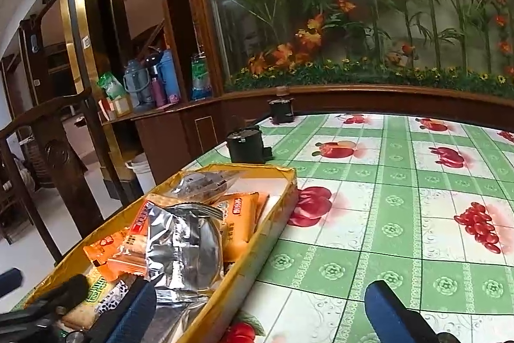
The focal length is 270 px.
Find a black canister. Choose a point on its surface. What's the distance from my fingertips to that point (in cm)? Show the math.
Where the fingertips would meet: pixel (262, 279), depth ≈ 12.9 cm
Black canister: pixel (247, 144), depth ≈ 41.6 cm
Ahead = object depth - fingertip depth = 41.6 - 12.9 = 28.7 cm
Right of the fingertips ≈ -2.1 cm
Down from the fingertips ≈ -13.2 cm
Straight-line distance = sqrt(ahead^2 + right^2 + down^2) = sqrt(28.7^2 + (-2.1)^2 + (-13.2)^2) = 31.7 cm
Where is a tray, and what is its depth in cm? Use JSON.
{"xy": [194, 341], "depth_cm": 14.3}
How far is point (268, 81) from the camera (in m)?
1.348
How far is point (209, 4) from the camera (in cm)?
119.8
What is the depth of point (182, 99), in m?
1.544
